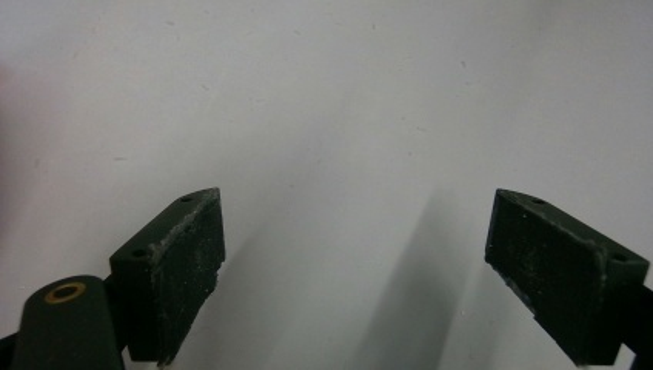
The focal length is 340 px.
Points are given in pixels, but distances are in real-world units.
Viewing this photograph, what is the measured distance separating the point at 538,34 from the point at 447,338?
0.182 metres

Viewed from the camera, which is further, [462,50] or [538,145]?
[462,50]

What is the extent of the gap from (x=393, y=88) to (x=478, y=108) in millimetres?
41

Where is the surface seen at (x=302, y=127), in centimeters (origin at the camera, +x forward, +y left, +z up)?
(14.3, 1.0, 2.5)

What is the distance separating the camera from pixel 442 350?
0.344ft

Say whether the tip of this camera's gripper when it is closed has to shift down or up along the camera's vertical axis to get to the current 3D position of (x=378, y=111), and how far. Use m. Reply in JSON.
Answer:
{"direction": "up", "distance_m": 0.040}

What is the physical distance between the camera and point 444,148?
0.471 ft

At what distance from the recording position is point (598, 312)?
6.3 cm

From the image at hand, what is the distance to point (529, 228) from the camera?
0.077 m

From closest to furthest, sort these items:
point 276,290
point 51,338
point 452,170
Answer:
point 51,338 < point 276,290 < point 452,170

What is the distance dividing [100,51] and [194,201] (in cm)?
12.5

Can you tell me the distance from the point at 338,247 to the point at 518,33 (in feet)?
0.556

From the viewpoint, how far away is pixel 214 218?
0.287ft

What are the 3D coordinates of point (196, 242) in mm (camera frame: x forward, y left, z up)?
(78, 31, -13)

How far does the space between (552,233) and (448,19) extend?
158 mm

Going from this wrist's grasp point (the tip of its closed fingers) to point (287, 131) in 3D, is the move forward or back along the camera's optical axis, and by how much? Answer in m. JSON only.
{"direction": "forward", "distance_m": 0.027}

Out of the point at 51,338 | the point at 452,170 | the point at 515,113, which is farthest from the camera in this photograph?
the point at 515,113

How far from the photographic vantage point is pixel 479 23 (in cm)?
19.0

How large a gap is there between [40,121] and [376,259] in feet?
0.479

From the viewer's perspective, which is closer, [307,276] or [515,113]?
[307,276]

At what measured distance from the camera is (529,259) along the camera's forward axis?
77 millimetres

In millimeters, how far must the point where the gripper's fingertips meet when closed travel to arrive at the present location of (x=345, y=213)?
12

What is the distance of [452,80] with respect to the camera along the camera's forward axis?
165 mm

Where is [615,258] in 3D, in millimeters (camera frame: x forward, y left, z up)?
(62, -54, -14)

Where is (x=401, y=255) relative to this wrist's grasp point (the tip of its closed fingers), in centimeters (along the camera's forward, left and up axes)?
(0.5, -1.7, -1.7)

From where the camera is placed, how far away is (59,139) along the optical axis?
13.2 cm

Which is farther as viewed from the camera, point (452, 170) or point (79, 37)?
point (79, 37)
